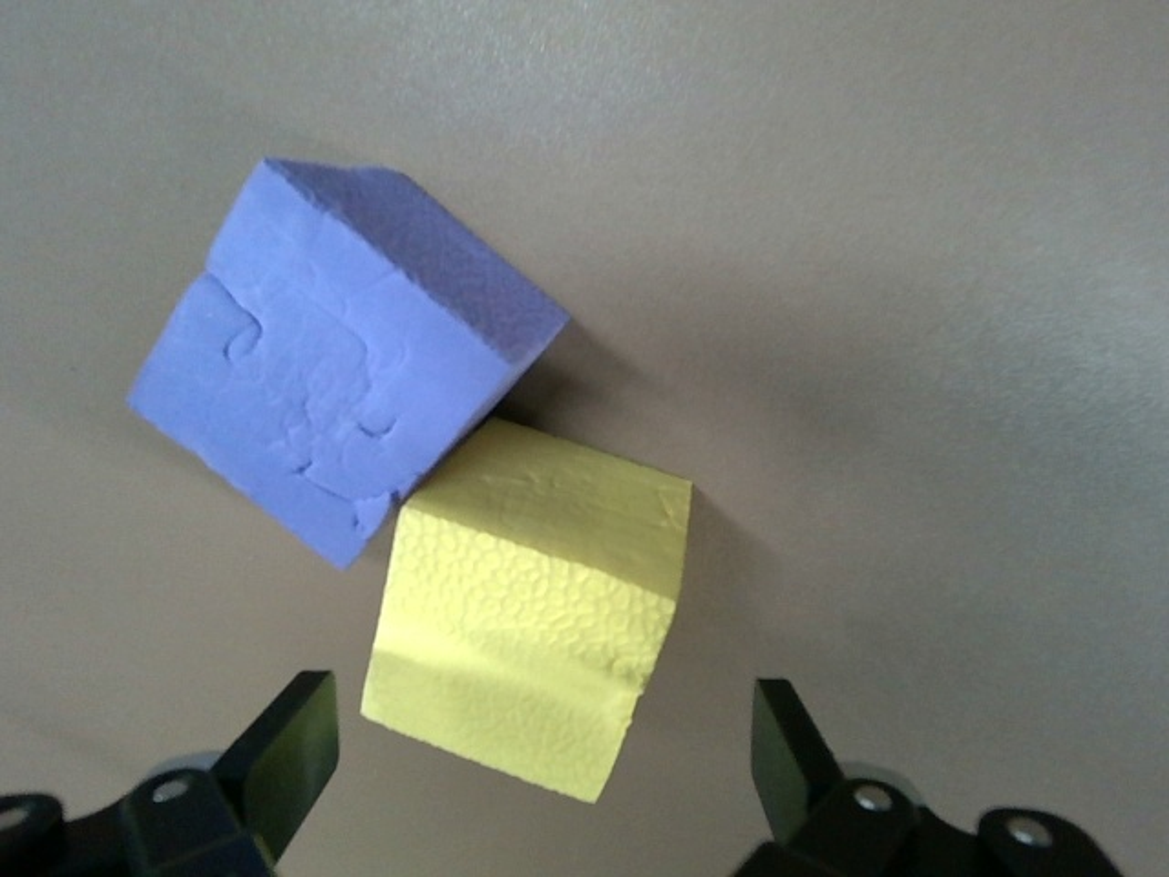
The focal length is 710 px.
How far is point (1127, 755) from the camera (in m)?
0.20
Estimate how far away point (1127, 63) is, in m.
0.15
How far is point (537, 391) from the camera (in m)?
0.19
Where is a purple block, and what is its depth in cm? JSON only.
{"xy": [351, 329], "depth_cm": 13.4}
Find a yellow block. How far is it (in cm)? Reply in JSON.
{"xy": [534, 583], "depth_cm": 14.3}
